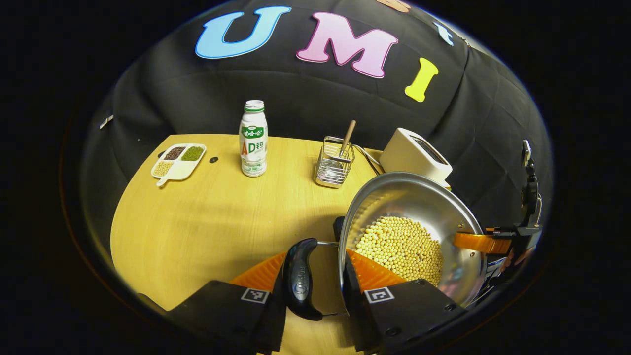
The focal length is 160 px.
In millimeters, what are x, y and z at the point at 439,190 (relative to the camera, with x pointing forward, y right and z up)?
(213, 218, -21)

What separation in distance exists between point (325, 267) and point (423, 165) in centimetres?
35.5

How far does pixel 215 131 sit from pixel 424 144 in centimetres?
77.4

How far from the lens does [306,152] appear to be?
0.51 meters

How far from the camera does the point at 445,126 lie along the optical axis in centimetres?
66.4

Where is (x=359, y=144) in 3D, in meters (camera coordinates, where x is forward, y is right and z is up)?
(0.720, 0.211, 0.196)

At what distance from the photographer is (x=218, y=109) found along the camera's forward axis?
17.96 inches

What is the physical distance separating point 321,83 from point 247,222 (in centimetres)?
56.1

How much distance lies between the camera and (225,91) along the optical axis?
0.41m

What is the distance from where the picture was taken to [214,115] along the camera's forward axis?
466mm

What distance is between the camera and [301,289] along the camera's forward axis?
3.15 inches

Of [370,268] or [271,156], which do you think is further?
[271,156]

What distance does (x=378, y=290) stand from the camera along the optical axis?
2.53 inches

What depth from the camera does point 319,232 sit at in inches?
11.92

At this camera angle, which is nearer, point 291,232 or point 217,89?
point 291,232

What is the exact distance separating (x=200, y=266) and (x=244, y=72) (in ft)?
2.08

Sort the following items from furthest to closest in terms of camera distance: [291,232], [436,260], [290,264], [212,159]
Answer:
[212,159], [291,232], [436,260], [290,264]

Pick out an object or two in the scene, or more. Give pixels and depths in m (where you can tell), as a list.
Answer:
- pot [419,207]: 0.231 m
- black side handle [301,278]: 0.088 m
- divided snack tray [178,159]
